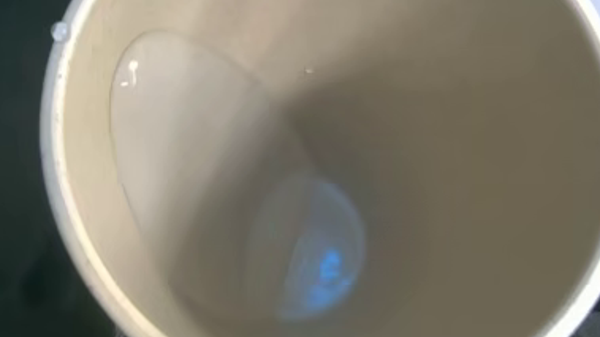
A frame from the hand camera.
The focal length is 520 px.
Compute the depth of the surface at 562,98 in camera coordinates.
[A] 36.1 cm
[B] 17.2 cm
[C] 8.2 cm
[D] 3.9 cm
[C] 8.2 cm
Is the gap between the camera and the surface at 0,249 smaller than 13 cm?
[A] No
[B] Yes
[A] No
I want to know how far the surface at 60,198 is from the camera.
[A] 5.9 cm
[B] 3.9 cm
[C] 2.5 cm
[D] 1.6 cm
[A] 5.9 cm
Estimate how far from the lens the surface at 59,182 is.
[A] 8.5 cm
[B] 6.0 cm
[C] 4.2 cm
[B] 6.0 cm
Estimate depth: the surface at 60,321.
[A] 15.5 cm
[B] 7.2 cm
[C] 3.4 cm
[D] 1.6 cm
[B] 7.2 cm
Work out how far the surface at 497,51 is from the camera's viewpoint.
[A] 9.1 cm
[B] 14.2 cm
[A] 9.1 cm
